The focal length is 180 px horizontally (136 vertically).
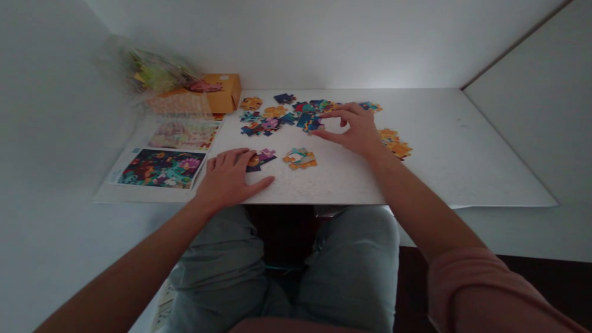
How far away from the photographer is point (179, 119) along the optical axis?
0.43m

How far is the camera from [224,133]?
440 mm

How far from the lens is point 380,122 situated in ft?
1.58

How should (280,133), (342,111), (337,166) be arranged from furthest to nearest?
1. (280,133)
2. (337,166)
3. (342,111)

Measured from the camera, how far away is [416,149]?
439 mm

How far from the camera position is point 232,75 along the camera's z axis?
47.1 cm

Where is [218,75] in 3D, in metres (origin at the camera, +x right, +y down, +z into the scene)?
(-0.208, -0.325, 0.477)

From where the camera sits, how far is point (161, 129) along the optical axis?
0.43m

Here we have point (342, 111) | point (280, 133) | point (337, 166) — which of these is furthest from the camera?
point (280, 133)

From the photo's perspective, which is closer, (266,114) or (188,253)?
(188,253)

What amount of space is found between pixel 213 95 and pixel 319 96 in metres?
0.29

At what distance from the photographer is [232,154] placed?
0.37m

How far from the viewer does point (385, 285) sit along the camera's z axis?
378mm

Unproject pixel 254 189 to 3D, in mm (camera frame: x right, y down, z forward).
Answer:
(-79, 58, 346)

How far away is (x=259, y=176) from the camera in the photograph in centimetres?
38.3

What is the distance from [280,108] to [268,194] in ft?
1.02

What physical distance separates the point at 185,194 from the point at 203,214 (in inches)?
3.62

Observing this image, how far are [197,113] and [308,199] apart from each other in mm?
371

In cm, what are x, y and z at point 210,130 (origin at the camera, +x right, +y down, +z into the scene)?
(-21.4, -11.9, 44.4)

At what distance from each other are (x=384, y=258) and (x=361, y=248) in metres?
0.05

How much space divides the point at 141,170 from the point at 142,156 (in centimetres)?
4.9

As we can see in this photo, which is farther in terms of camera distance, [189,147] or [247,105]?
[247,105]

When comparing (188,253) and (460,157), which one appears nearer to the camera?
(188,253)
